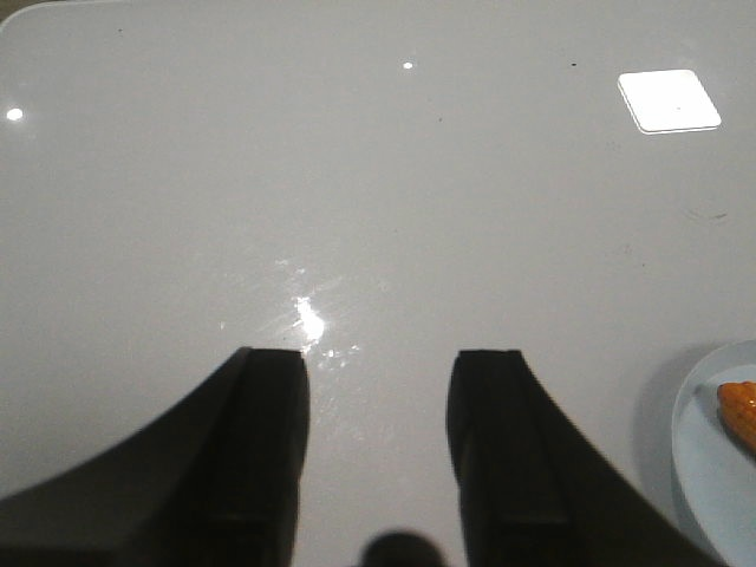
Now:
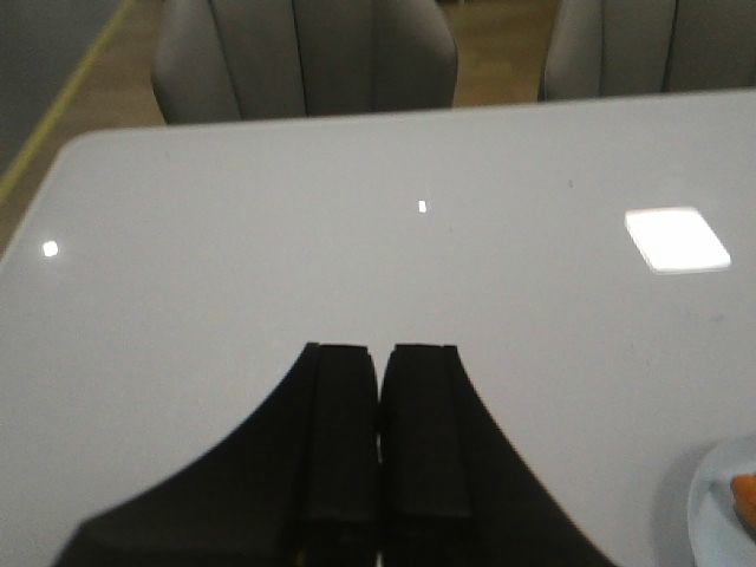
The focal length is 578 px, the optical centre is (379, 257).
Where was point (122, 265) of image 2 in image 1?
[83, 156]
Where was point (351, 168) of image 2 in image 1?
[332, 38]
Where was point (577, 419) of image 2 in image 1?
[567, 324]
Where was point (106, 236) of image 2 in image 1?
[63, 123]
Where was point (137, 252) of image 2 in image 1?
[99, 141]
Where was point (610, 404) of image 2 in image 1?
[601, 307]
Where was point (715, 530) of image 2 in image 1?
[697, 435]
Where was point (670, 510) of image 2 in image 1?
[654, 415]
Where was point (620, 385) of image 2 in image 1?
[614, 287]
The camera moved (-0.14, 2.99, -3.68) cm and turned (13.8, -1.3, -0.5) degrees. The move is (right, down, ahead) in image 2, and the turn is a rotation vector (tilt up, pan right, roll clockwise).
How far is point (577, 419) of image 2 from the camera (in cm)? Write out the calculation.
Same point in image 1: (567, 324)
Lens distortion: small
With the camera's turn undone = (567, 324) rotated by (-13.8, 1.3, 0.5) degrees = (592, 475)
Disparity in y = 475 - 419 = 56 px
Pixels from centre = 475 - 257 = 218 px
Depth = (focal length × move down - pixels from centre × move ahead) / disparity = (578 × 2.99 - 218 × (-3.68)) / 56 = (1728.22 - (-802.24)) / 56 = 2530.46 / 56 = 45.2 cm
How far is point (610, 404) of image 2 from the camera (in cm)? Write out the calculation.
Same point in image 1: (601, 307)
Lens distortion: small
With the camera's turn undone = (601, 307) rotated by (-13.8, 1.3, 0.5) degrees = (627, 457)
Disparity in y = 457 - 404 = 53 px
Pixels from centre = 457 - 257 = 200 px
Depth = (focal length × move down - pixels from centre × move ahead) / disparity = (578 × 2.99 - 200 × (-3.68)) / 53 = (1728.22 - (-736)) / 53 = 2464.22 / 53 = 46.5 cm
